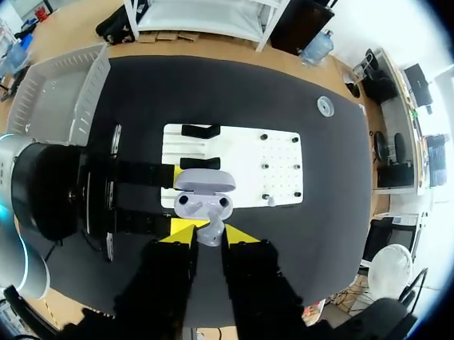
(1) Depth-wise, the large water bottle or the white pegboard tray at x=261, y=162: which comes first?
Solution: The white pegboard tray.
